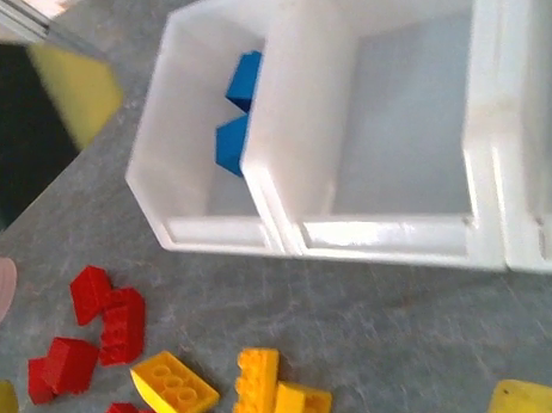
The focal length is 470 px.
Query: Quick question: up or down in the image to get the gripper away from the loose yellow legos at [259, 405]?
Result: Up.
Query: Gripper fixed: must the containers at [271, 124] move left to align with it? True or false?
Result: True.
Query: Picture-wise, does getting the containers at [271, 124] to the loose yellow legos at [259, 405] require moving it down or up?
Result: Down.
